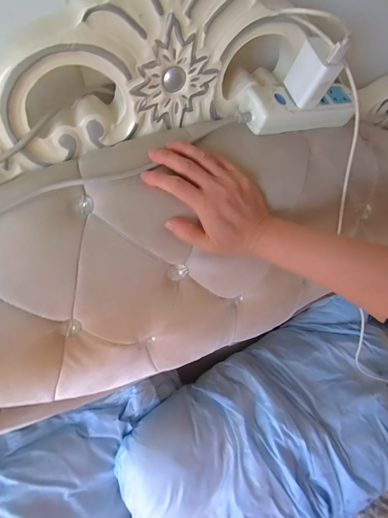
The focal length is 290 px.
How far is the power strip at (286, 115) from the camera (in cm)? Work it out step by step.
Edge pixels: (239, 109), (354, 107)
Real size ≈ 15.3 cm
Size in the image = √((354 − 239)² + (109 − 107)²) = 115 px
Distance from the camera = focal length × real size / size in the image = 290 × 15.3 / 115 = 38.6 cm
